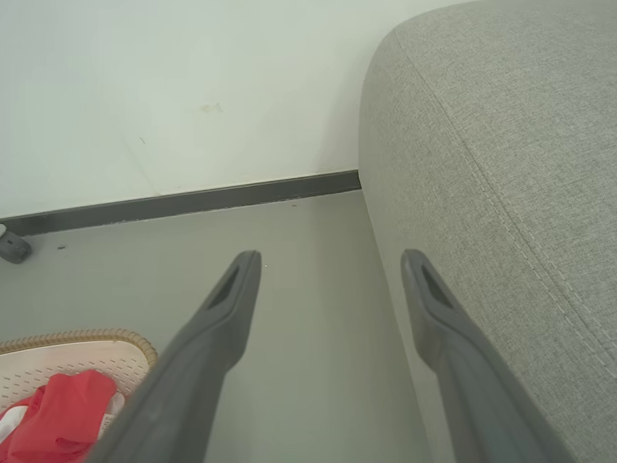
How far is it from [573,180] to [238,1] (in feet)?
1.461

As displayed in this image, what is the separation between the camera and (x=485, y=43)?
29.6 centimetres

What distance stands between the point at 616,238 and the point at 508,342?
0.073 meters

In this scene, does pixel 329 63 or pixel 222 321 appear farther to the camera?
pixel 329 63

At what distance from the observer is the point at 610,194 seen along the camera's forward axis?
16.5cm

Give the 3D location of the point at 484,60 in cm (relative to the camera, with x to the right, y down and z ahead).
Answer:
(14.4, -14.1, 27.9)

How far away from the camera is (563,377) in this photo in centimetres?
14.3

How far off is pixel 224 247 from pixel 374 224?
0.289 m

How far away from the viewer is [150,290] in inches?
23.02

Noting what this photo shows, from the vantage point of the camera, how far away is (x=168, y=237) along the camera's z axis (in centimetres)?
66.0

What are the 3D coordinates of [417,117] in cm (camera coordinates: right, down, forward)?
(9.4, -9.7, 29.5)

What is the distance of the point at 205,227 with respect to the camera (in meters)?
0.664

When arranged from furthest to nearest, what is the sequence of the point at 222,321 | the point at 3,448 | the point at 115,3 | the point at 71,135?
the point at 71,135, the point at 115,3, the point at 3,448, the point at 222,321

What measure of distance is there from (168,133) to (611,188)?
0.578m

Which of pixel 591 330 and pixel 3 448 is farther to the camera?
pixel 3 448

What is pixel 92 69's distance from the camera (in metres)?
0.512

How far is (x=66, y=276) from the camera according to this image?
2.052 feet

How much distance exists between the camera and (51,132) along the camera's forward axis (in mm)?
574

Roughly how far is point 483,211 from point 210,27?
439 mm

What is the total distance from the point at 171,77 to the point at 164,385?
54.2 centimetres

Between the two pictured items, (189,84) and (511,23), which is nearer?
(511,23)

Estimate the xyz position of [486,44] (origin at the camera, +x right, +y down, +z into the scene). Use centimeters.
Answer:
(15.4, -16.2, 29.4)

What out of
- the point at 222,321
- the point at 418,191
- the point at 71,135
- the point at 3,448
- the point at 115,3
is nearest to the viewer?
the point at 222,321
